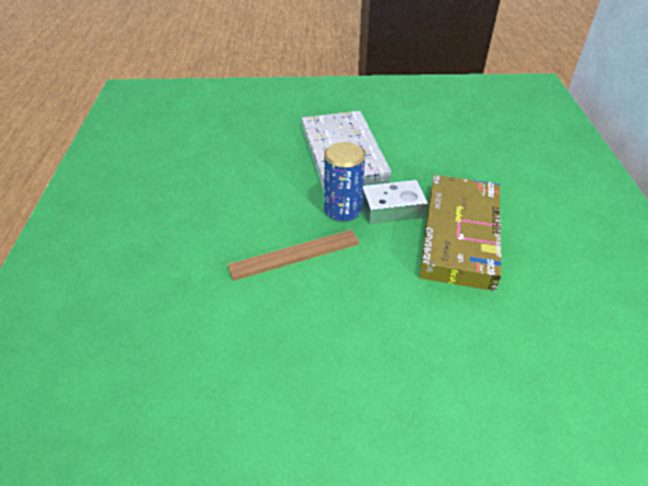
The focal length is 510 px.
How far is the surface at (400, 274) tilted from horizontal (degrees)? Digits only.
0

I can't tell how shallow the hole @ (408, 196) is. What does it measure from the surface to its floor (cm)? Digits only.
0.8

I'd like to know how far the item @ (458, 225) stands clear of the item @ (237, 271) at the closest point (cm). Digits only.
10.3

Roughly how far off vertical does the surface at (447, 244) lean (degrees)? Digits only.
90

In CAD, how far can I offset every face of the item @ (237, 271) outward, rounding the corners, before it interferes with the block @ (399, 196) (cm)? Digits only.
3.8

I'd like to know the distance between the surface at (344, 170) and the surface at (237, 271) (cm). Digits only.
22.7

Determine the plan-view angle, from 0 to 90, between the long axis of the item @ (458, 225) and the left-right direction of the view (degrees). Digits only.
77

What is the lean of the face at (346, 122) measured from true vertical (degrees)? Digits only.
90

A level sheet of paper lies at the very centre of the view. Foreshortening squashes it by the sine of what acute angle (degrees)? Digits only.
45

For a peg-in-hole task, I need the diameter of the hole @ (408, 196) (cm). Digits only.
3.1

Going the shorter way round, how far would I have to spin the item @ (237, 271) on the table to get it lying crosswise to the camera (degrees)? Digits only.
22

